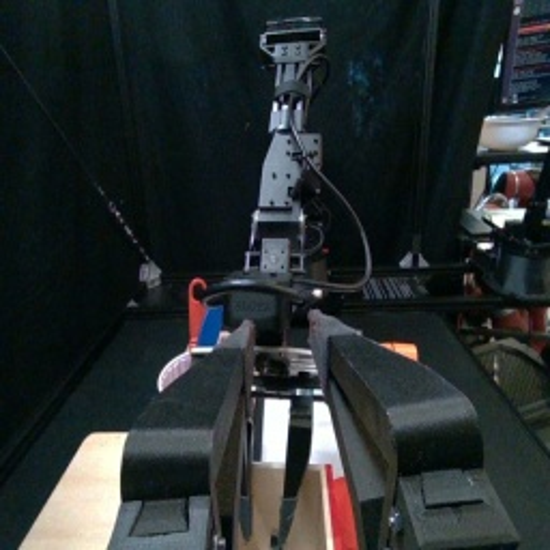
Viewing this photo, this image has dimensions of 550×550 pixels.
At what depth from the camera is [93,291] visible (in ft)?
2.295

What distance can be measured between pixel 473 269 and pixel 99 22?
3.347 feet

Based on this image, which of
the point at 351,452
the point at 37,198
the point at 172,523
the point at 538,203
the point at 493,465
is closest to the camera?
the point at 172,523

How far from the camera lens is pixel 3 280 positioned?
0.492 meters

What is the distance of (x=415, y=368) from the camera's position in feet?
0.292

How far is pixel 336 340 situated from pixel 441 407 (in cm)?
4.2

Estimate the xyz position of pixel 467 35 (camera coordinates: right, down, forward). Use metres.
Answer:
(0.460, -0.431, 0.793)

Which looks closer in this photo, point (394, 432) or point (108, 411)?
point (394, 432)

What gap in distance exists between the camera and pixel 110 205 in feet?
2.520

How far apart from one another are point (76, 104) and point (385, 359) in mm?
767

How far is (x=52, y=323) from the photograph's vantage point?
0.583 metres

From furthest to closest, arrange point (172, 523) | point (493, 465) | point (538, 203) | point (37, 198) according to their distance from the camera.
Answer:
1. point (538, 203)
2. point (37, 198)
3. point (493, 465)
4. point (172, 523)

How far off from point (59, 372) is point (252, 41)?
686 millimetres

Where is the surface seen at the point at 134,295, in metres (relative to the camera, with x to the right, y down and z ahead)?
(-0.360, 0.037, 0.859)

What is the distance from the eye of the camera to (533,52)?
94.7 cm

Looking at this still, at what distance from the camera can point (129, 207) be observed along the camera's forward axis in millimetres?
861

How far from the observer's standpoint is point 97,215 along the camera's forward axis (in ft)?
2.374

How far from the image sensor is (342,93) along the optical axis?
0.848 meters

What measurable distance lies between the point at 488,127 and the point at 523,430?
87.9 centimetres

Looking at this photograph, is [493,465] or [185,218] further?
[185,218]

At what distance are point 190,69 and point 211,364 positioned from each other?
2.818ft

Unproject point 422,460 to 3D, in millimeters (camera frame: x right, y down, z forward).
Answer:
(31, 30, 71)

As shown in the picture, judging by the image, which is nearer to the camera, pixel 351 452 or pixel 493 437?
pixel 351 452
